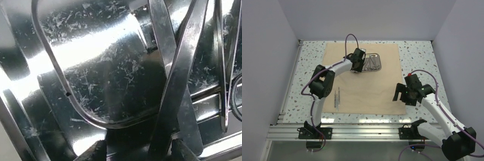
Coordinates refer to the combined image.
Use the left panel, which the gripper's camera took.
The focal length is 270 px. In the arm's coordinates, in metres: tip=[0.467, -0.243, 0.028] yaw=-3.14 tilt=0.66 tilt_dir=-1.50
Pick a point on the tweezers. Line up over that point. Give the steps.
Tweezers: at (184, 63)
Going straight down, the gripper lands at: (140, 140)
Error right in the picture ≈ 0.023 m
Error up in the picture ≈ 0.044 m
Picture right, in the arm's axes = (cos(yaw), sin(yaw)) = (cos(-3.14), sin(-3.14)) = (-1.000, -0.002)
Picture up, in the arm's axes = (-sin(yaw), cos(yaw)) = (0.002, -1.000)
Move = error right · picture right + error up · picture up = 0.023 · (-1.000, -0.002) + 0.044 · (0.002, -1.000) = (-0.023, -0.044) m
New position = tip + move = (0.467, -0.243) + (-0.023, -0.044) = (0.444, -0.287) m
Distance to move = √((-0.023)² + (-0.044)²) = 0.050 m
Lined up to begin with (within 0.02 m)? 0.050 ≥ 0.02, so no
